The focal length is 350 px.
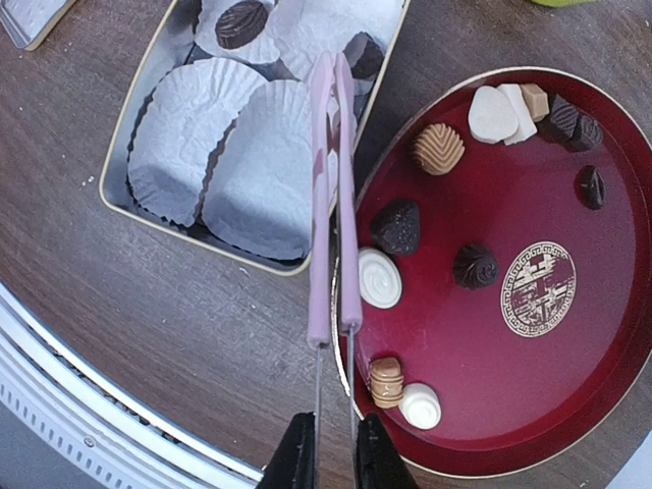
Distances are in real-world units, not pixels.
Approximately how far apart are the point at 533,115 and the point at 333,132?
14.3cm

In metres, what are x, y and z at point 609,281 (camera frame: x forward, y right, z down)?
(0.221, 0.231, 0.033)

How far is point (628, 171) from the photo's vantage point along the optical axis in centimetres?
20.8

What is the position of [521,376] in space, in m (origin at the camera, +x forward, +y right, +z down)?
(0.225, 0.146, 0.103)

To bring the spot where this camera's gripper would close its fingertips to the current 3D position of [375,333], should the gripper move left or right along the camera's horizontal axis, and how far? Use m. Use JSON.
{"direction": "right", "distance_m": 0.026}

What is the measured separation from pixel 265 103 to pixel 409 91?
0.09 meters

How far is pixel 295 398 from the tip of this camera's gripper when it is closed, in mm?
140

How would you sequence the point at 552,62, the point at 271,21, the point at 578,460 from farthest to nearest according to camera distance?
the point at 578,460 > the point at 552,62 > the point at 271,21

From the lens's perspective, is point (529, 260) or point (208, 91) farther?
point (529, 260)

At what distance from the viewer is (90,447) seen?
0.687 feet

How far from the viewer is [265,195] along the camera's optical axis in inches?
7.70

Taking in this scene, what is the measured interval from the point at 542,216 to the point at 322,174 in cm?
17.7

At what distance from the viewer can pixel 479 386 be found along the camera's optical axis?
0.732 feet

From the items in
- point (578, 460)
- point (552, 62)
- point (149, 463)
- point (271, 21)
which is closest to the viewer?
point (271, 21)

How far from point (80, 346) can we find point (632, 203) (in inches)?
18.05

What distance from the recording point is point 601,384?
230 millimetres

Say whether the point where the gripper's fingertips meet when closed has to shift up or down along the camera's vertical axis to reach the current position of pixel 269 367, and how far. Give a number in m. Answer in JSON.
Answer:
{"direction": "down", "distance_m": 0.028}

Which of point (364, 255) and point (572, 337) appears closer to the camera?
point (364, 255)

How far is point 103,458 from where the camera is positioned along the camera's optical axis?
217mm

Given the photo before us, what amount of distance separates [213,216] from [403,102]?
0.435ft

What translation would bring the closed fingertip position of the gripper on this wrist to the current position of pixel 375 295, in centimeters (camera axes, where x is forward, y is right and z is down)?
(10.3, 2.4, -2.4)

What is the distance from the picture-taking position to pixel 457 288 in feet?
0.69

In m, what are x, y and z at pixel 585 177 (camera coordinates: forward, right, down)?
(0.203, 0.186, -0.047)

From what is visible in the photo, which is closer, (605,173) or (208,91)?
(208,91)

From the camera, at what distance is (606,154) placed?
20.6cm

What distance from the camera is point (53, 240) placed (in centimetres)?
19.6

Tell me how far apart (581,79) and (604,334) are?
208 millimetres
